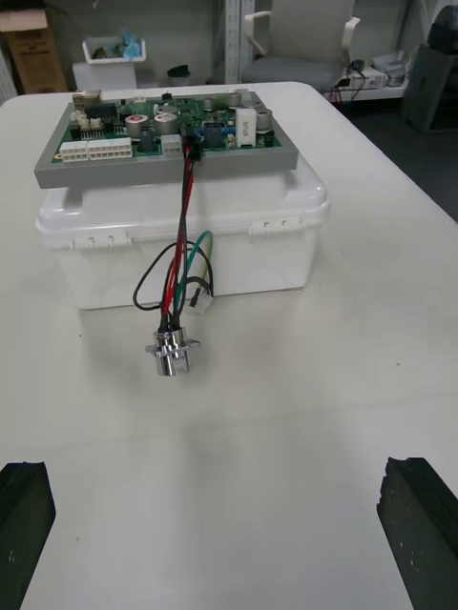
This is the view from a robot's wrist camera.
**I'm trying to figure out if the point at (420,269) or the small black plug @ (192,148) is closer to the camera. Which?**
The small black plug @ (192,148)

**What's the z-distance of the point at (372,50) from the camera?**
2791 mm

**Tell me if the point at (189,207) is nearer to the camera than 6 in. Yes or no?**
No

